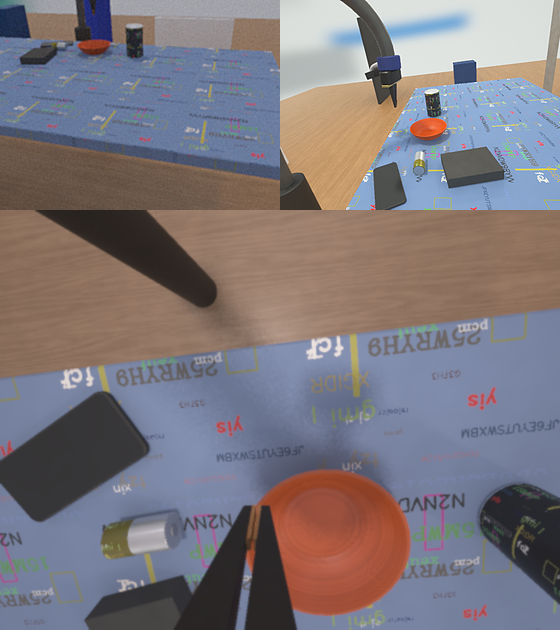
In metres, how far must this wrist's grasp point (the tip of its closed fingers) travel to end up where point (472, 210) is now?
1.003

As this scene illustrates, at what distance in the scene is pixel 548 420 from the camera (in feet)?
0.783

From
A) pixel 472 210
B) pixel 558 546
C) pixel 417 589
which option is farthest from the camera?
pixel 472 210

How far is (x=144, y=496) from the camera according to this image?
26.9cm

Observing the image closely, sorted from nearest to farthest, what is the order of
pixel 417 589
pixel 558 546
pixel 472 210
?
1. pixel 558 546
2. pixel 417 589
3. pixel 472 210

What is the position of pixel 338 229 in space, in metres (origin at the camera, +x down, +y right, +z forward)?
(-0.523, 0.160, 0.750)

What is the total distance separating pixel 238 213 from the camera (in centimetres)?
75.2

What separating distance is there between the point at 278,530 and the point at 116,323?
846 mm

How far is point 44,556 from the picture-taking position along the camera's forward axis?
288 mm

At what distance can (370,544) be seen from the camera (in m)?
0.257

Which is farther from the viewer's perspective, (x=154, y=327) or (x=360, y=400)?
(x=154, y=327)

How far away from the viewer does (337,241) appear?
756 mm

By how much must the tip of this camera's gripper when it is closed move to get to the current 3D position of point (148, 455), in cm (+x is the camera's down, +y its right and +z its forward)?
(-0.4, -11.5, 14.6)

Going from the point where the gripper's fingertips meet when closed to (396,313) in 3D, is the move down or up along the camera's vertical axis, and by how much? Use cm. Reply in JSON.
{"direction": "up", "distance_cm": 34.5}

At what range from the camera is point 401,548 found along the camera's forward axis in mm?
231

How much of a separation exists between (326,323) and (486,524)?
0.674m

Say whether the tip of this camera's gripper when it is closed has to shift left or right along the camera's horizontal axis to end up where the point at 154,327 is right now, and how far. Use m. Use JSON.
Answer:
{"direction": "left", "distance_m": 0.367}

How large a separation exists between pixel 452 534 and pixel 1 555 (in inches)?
18.21

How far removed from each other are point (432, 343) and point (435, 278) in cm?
70.3

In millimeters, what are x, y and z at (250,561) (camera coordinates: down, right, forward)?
(122, -25, 235)

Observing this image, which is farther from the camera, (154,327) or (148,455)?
(154,327)

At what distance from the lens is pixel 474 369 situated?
0.762ft

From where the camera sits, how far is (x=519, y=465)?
24.8cm

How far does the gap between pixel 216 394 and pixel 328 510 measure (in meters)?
0.150

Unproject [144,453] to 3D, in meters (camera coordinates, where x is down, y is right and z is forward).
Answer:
(0.031, -0.125, 0.251)

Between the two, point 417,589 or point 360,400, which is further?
point 417,589

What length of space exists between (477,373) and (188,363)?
24.8 centimetres
